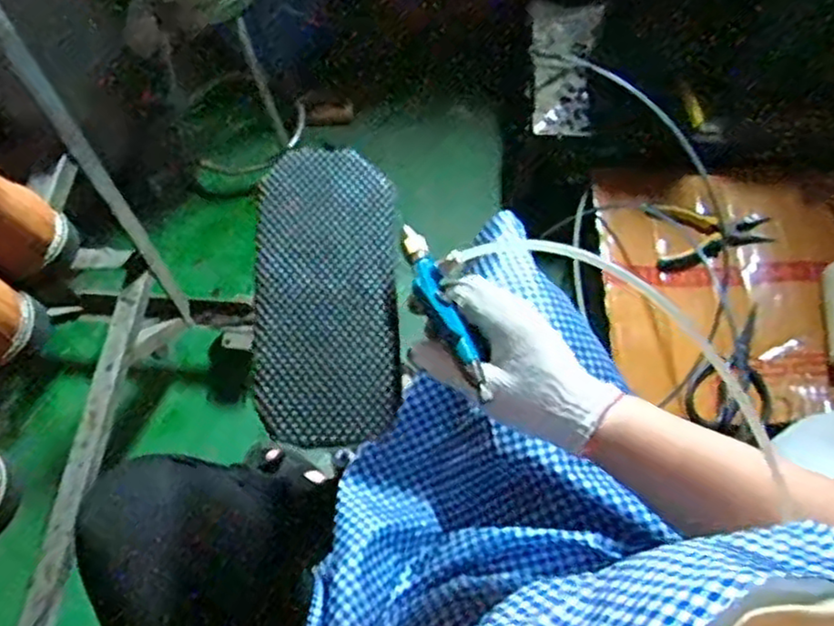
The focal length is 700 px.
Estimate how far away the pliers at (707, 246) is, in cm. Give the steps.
Edge pixels: (658, 270), (774, 239)
Real size parallel to the image plane ≈ 18.6 cm
Apparent size = √((774 − 658)² + (270 − 239)²) = 120 px
Depth = focal length × real size / apparent size = 700 × 18.6 / 120 = 108.5 cm
